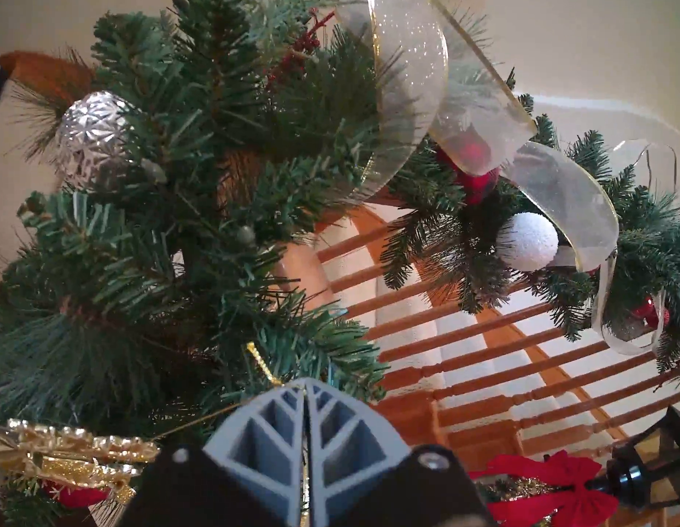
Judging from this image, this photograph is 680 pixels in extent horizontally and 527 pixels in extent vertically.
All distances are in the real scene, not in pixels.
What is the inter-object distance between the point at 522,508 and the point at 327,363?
0.80 m

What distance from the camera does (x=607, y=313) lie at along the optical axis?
1.752 ft

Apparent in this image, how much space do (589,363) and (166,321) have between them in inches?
41.22

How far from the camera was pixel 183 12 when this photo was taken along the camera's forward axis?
252 mm

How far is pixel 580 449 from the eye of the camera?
0.88 metres

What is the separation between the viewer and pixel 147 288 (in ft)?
0.60

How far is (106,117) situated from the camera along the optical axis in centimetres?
20.1

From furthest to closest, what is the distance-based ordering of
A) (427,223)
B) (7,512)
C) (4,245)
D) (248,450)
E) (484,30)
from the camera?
(484,30) → (4,245) → (427,223) → (7,512) → (248,450)

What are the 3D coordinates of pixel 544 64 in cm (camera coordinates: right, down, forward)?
(89.0, -86.6, 146.7)

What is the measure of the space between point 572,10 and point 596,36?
163 millimetres

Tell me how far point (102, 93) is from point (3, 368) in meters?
0.18

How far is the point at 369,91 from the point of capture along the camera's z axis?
0.734 feet

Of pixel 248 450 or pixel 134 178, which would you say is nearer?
pixel 248 450

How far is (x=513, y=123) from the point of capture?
26.3 cm

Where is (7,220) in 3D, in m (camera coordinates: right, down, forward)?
(-1.063, -0.154, 0.946)

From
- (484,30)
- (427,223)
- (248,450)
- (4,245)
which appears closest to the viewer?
(248,450)

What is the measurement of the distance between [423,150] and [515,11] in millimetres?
1523

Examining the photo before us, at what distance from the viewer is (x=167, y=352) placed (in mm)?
207

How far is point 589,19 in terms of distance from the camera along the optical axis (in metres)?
1.33

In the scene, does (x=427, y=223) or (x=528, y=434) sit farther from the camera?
(x=528, y=434)

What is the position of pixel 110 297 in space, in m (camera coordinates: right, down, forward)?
(-0.122, 0.017, 0.174)

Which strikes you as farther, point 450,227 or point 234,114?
point 450,227

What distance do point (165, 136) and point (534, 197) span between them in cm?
32.8
